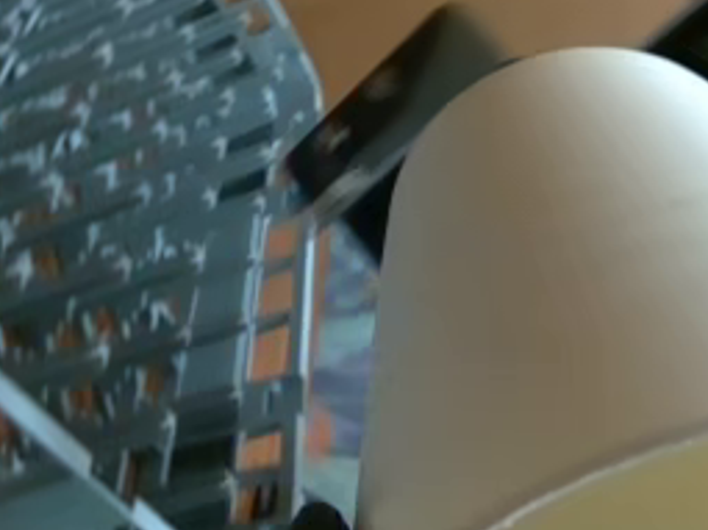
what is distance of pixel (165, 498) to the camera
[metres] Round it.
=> About 0.45 m from the camera.
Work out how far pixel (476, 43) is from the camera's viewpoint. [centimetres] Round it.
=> Roughly 22 cm from the viewpoint.
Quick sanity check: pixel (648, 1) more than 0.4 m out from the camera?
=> yes
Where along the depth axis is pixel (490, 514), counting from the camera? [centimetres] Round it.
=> Roughly 7 cm.
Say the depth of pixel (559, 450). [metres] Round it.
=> 0.07 m from the camera.
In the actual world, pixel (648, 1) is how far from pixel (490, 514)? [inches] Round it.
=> That's roughly 35 in.
